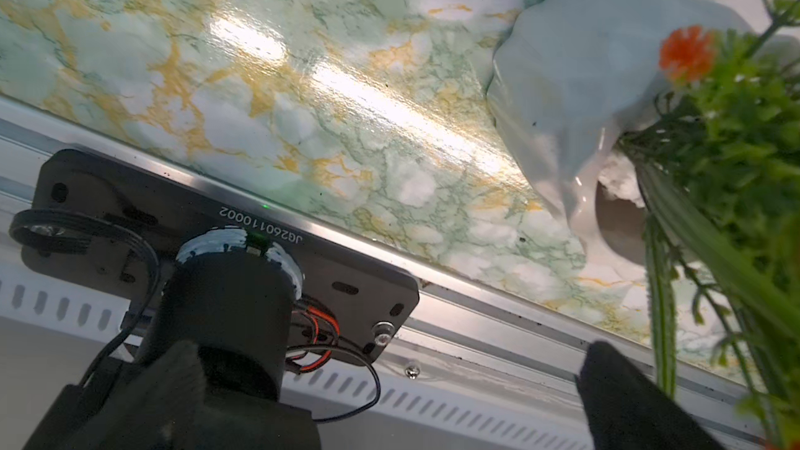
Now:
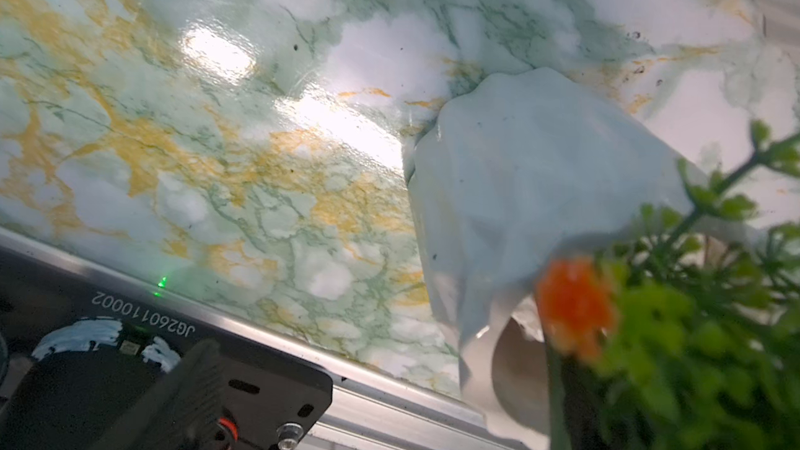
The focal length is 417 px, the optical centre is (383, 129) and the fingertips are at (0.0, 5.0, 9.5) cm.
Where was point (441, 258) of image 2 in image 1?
[540, 123]
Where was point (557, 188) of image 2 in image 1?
[645, 42]
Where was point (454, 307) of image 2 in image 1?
[556, 158]
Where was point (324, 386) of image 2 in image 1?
[412, 287]
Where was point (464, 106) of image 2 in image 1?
[539, 11]
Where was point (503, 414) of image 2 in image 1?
[604, 246]
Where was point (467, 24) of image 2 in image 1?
out of view
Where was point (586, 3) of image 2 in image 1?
out of view
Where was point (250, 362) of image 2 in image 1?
[350, 265]
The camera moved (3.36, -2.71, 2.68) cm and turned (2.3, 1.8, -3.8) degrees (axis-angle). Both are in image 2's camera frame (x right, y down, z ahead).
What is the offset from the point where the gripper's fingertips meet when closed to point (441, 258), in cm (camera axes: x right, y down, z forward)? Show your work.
Match in image 1: (540, 123)
Lens distortion: small, but non-square pixels can throw off triangulation
Depth by eye: about 11.7 cm
Right of the camera: about 1.6 cm
Down from the camera: about 3.4 cm
Offset = (right, down, depth) - fingertips = (1.6, 3.4, 11.7) - (0.0, 5.0, 9.5) = (1.6, -1.6, 2.2) cm
Between the fingers? no
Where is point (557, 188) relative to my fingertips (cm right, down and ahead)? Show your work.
Match in image 1: (645, 42)
Lens distortion: small, but non-square pixels can throw off triangulation
Depth by eye: about 9.9 cm
Right of the camera = (x - centre x) * depth / focal length = (557 - 383) * 9.9 / 417 = 4.1 cm
Down from the camera = (y - centre y) * depth / focal length = (188 - 129) * 9.9 / 417 = 1.4 cm
Offset = (right, down, depth) - fingertips = (4.1, 1.4, 9.9) - (0.0, 5.0, 9.5) = (4.1, -3.6, 0.4) cm
Between the fingers? no
